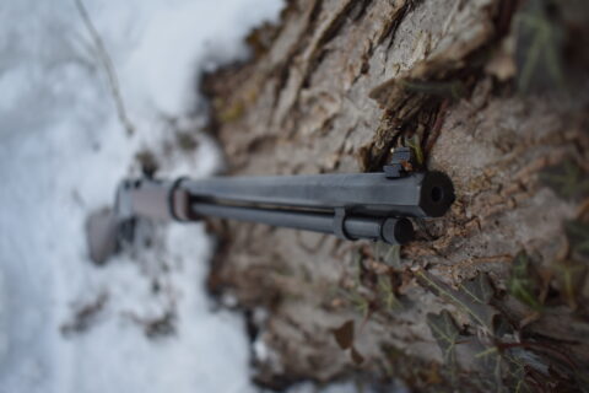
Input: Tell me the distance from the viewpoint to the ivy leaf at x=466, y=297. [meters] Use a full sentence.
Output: The ivy leaf at x=466, y=297 lies at roughly 0.335 meters from the camera.
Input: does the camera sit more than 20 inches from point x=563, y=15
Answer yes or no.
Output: No
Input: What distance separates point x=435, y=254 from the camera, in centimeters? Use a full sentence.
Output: Point x=435, y=254 has a depth from the camera of 35.1 centimeters.
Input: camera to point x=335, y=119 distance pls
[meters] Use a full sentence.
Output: Point x=335, y=119 sits 0.433 meters from the camera.
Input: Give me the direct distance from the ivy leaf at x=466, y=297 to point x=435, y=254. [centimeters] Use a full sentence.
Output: The direct distance between the ivy leaf at x=466, y=297 and point x=435, y=254 works out to 3.0 centimeters.
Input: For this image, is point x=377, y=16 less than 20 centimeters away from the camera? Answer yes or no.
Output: No
